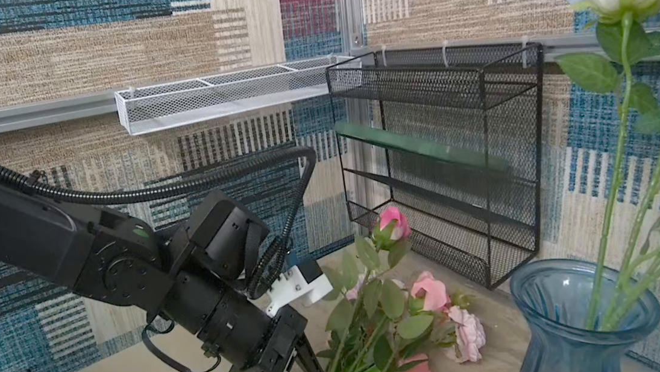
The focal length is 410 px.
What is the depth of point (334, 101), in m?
0.904
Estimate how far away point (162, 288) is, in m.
0.377
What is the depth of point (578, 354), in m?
0.318
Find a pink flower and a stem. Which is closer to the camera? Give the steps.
Pink flower: at (471, 332), depth ≈ 56.3 cm
Stem: at (627, 20), depth ≈ 35.6 cm
Compare the depths: 35.6 < 56.3
Closer to the camera: stem
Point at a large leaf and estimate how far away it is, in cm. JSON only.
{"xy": [587, 67], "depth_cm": 36.7}
